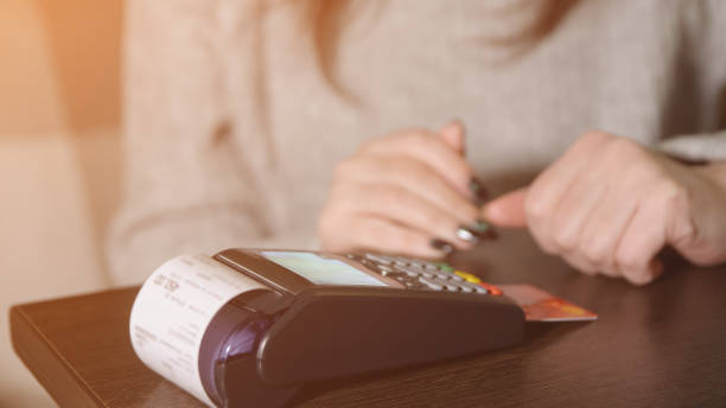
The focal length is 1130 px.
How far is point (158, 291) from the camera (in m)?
0.466
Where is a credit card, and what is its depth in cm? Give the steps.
Position in the image: (545, 305)
Endpoints: (497, 285), (596, 319)
Size in the image = sqrt((596 - 497)^2 + (319 - 285)^2) = 105 px
Physical size: about 5.1 cm
Distance = focal length * physical size / size in the image = 1130 * 5.1 / 105 = 54.9 cm
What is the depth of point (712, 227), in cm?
60.7
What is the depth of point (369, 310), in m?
0.468
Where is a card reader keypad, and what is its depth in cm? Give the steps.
Position in the image: (425, 274)
Endpoints: (348, 256), (501, 292)
Size in the image = sqrt((501 - 348)^2 + (292 - 256)^2) = 157 px
Physical size: about 7.3 cm
Distance = focal length * physical size / size in the image = 1130 * 7.3 / 157 = 52.5 cm
